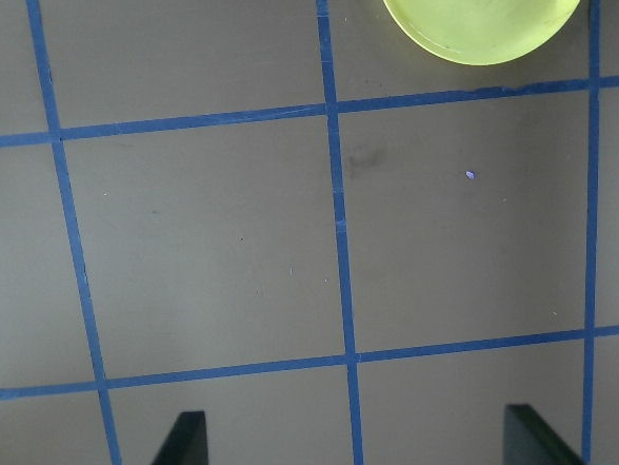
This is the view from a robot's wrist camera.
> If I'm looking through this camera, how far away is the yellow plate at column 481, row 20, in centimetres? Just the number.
42
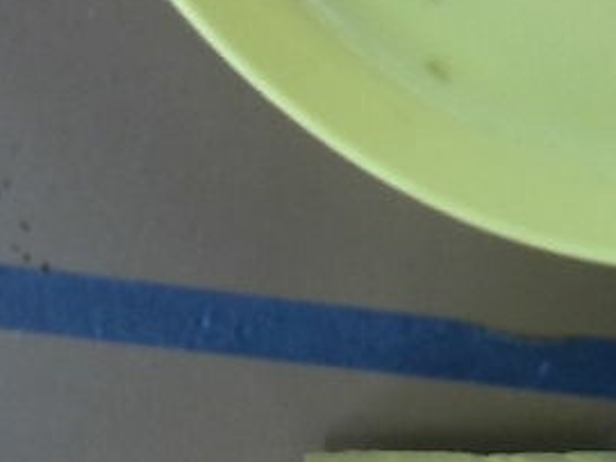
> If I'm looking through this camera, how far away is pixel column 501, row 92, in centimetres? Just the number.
15
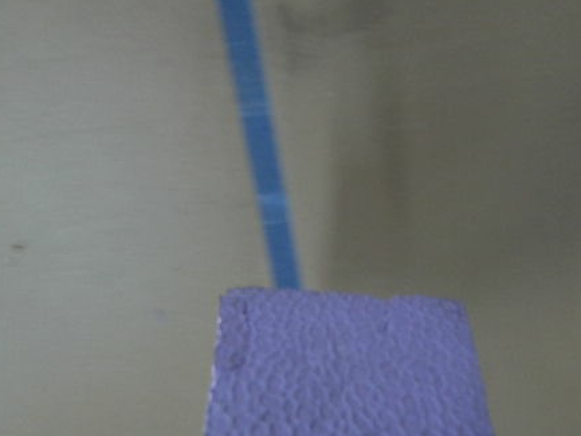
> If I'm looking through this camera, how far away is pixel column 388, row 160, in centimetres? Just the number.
20
